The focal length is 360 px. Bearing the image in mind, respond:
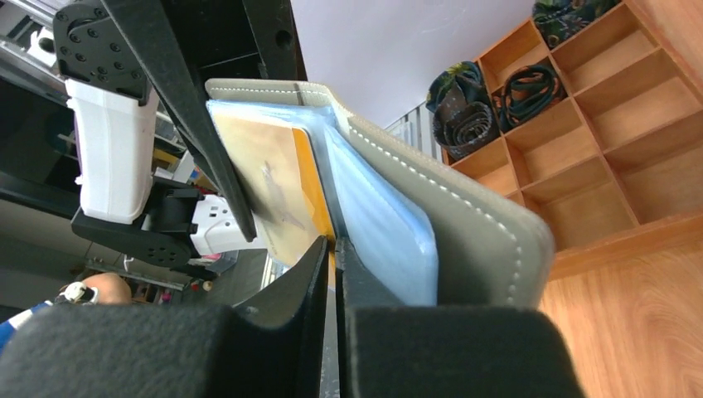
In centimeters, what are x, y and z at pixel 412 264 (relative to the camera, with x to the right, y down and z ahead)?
(1.7, 1.8, 9.4)

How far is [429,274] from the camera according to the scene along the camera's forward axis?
0.089 metres

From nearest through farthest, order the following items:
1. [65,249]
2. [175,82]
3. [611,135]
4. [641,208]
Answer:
[175,82]
[641,208]
[611,135]
[65,249]

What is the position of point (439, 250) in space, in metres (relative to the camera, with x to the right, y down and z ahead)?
(0.024, 0.014, 0.092)

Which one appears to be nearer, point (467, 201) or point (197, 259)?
point (467, 201)

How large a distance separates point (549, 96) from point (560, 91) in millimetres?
13

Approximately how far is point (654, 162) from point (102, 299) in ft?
3.709

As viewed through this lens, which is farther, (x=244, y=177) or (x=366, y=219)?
(x=244, y=177)

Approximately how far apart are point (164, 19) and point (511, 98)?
0.400 metres

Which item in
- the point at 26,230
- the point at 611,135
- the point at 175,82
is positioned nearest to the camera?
the point at 175,82

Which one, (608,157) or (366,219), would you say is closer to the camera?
(366,219)

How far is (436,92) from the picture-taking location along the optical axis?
0.562 meters

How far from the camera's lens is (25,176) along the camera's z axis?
349.9 cm

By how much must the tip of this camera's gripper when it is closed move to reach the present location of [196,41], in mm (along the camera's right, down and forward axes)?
(-61, -88, 7)

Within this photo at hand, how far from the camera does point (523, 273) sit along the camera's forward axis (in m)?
0.072

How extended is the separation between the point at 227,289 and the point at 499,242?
347.8 cm

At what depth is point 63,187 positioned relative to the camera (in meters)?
3.871

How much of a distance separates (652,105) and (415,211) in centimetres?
41.3

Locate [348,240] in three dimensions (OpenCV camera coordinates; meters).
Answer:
(0.000, 0.016, 0.132)

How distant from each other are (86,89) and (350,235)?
25.3 centimetres

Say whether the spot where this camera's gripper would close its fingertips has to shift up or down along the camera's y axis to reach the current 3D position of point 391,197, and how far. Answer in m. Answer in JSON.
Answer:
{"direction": "up", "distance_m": 0.019}

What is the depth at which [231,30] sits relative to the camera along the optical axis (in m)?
0.159

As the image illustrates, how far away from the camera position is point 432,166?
8.8 centimetres

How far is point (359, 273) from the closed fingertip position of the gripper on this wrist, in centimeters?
5.0

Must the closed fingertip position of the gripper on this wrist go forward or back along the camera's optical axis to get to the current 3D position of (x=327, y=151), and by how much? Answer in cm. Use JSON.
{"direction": "back", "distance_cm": 3.2}

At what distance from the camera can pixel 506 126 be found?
444 mm

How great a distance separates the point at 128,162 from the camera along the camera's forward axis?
0.326 meters
